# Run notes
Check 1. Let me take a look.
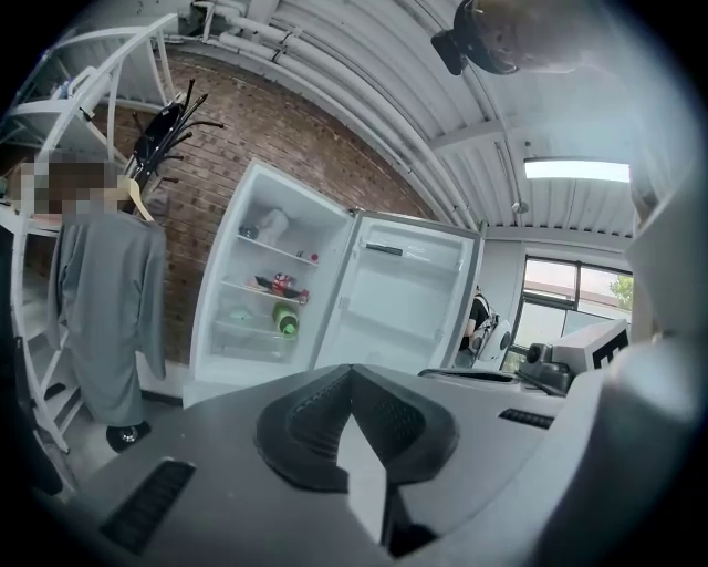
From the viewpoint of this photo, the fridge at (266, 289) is 746 mm away.
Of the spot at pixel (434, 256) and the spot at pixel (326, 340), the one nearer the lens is the spot at pixel (434, 256).
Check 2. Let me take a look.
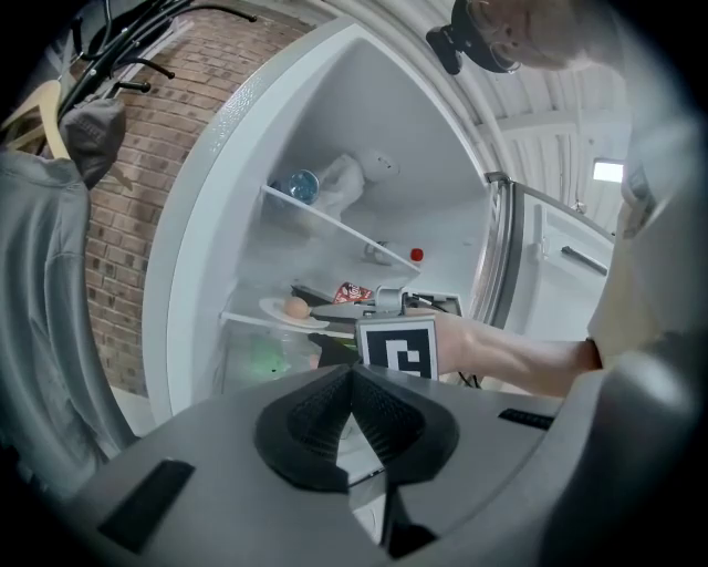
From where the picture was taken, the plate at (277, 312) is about 292 mm away.
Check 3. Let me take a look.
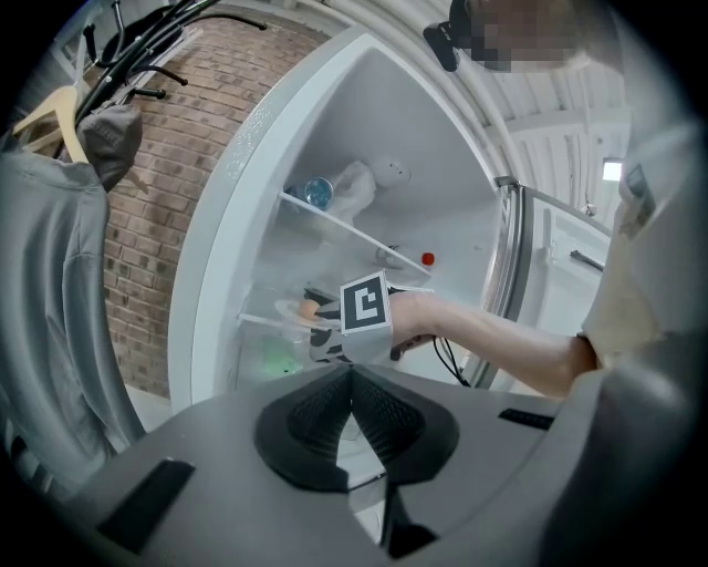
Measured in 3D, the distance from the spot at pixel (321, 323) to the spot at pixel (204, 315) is 195 mm.
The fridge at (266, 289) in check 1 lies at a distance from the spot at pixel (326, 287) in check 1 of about 301 mm.
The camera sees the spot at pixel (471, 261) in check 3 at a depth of 348 mm.
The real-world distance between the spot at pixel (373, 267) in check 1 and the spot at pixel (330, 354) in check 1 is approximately 379 mm.
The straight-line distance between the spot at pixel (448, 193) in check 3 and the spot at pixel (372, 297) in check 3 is 410 mm.
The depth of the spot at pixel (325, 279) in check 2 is 591 mm.
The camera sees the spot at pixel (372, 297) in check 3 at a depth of 147 mm.
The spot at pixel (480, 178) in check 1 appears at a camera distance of 1602 mm.
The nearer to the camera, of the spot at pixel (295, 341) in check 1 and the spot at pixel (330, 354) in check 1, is the spot at pixel (330, 354) in check 1.
